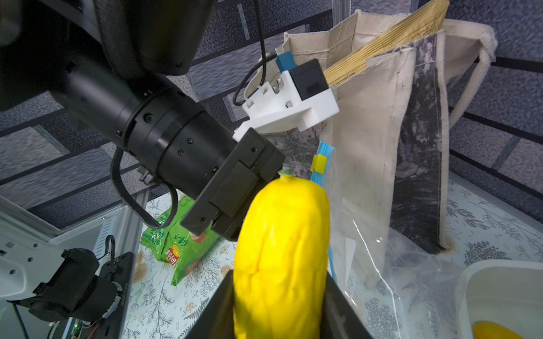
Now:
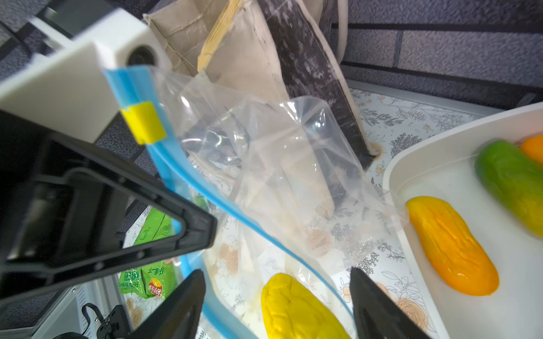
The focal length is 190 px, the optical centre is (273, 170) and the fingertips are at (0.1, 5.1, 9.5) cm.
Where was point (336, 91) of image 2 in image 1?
[433, 163]
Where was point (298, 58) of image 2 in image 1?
[408, 115]
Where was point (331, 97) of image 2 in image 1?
[423, 165]
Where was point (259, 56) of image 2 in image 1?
[386, 97]
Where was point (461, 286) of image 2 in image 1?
out of view
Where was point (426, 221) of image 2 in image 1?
out of view
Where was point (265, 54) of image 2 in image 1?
[394, 96]
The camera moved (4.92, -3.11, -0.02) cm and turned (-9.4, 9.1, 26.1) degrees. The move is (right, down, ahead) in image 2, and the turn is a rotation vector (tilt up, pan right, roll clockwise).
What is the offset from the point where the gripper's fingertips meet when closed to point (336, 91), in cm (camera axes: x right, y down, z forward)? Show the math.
Same point in image 1: (433, 163)
Lens distortion: small
Without the rotation = (433, 163) rotated by (9.4, -9.1, -26.1) degrees = (370, 75)
Shift in x = 370 − 336 = 34 px
Pixels from centre = 370 − 273 = 97 px
Depth = (focal length × move right − pixels from centre × move ahead) ÷ shift = (190 × 4.92 − 97 × (-0.02)) ÷ 34 = (934.8 − (-1.94)) ÷ 34 = 936.74 ÷ 34 = 27.6 cm
Right of the camera ≈ 9.1 cm
Down from the camera ≈ -10.7 cm
From the fingertips = (right, down, depth) − fingertips = (9.1, -10.7, 27.6) − (0.1, 5.1, 9.5) = (9.0, -15.8, 18.1) cm
Between the fingers? no
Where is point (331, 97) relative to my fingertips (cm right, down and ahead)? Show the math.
Same point in image 1: (423, 165)
Lens distortion: small
Without the rotation = (423, 165) rotated by (9.4, -9.1, -26.1) degrees = (363, 81)
Shift in x = 363 − 331 = 32 px
Pixels from centre = 363 − 273 = 90 px
Depth = (focal length × move right − pixels from centre × move ahead) ÷ shift = (190 × 4.92 − 90 × (-0.02)) ÷ 32 = (934.8 − (-1.8)) ÷ 32 = 936.6 ÷ 32 = 29.3 cm
Right of the camera ≈ 8.8 cm
Down from the camera ≈ -10.5 cm
From the fingertips = (right, down, depth) − fingertips = (8.8, -10.5, 29.3) − (0.1, 5.1, 9.5) = (8.7, -15.6, 19.8) cm
Between the fingers? no
